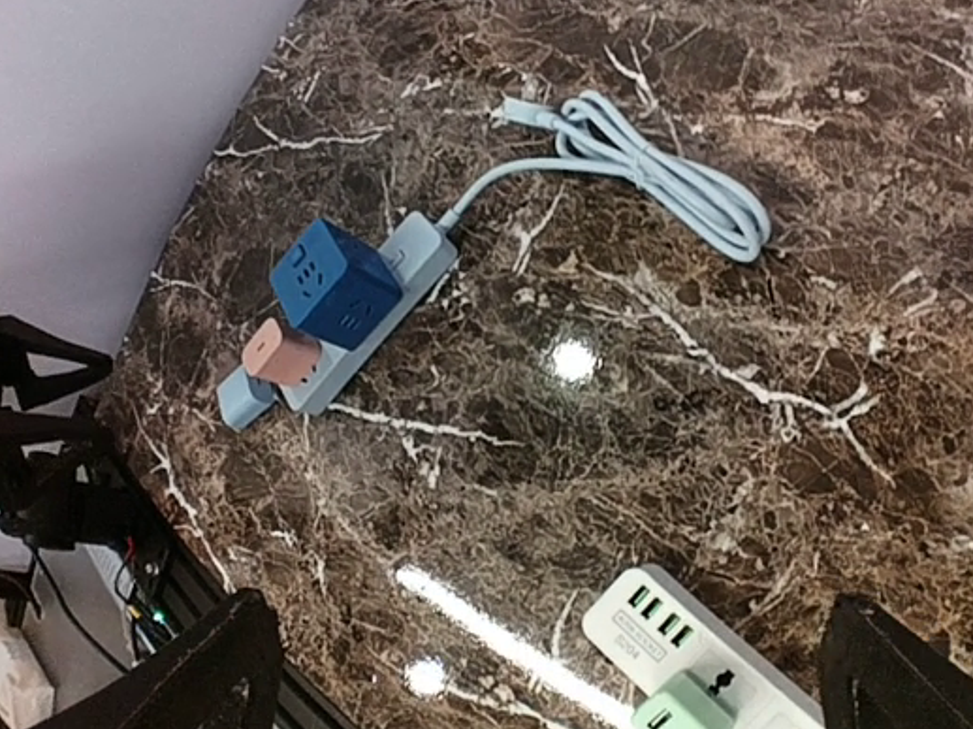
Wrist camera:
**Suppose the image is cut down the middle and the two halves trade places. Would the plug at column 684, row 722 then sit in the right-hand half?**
No

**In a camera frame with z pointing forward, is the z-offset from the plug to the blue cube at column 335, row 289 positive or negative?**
Positive

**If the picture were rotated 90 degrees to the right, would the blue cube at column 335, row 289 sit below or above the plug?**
Above

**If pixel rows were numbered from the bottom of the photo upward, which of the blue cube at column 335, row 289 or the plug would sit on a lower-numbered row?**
The plug

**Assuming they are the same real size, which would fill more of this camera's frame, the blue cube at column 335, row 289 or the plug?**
The plug

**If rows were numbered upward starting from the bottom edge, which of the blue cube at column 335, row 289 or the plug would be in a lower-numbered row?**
The plug

